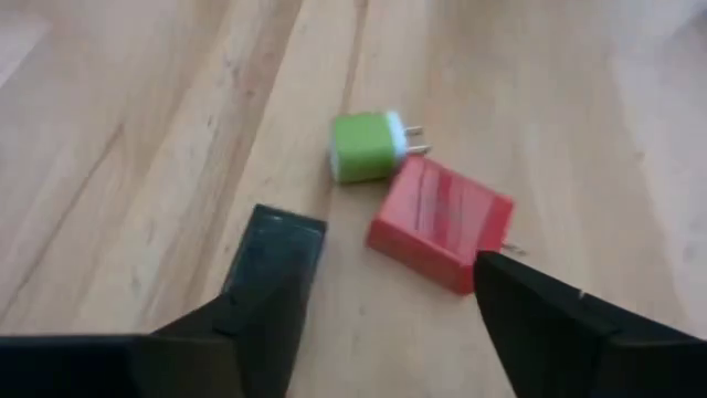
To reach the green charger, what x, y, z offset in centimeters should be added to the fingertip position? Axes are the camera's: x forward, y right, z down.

(5.9, -0.4, -4.3)

